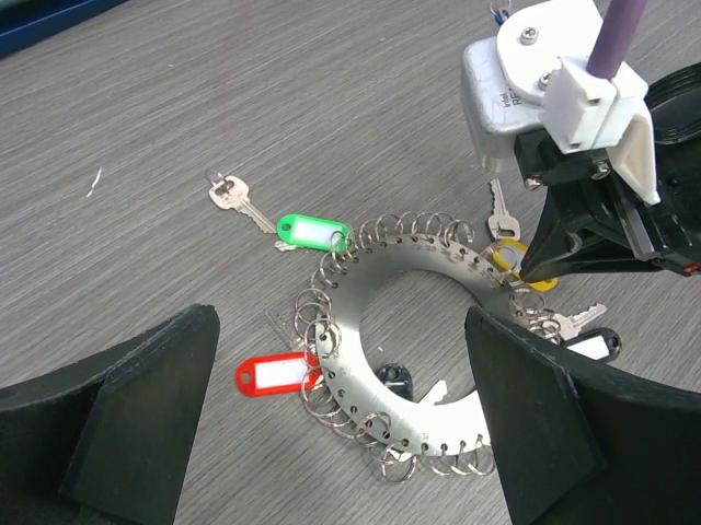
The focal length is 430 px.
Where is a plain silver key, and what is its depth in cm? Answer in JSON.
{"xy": [505, 226], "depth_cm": 30.7}
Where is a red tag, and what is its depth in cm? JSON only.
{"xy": [278, 372], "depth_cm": 24.4}
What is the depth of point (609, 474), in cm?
7.0
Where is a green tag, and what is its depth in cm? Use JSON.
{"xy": [300, 230], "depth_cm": 27.7}
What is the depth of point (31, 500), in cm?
6.4
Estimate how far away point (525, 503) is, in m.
0.10
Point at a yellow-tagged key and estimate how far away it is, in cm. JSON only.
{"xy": [515, 251], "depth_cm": 30.0}
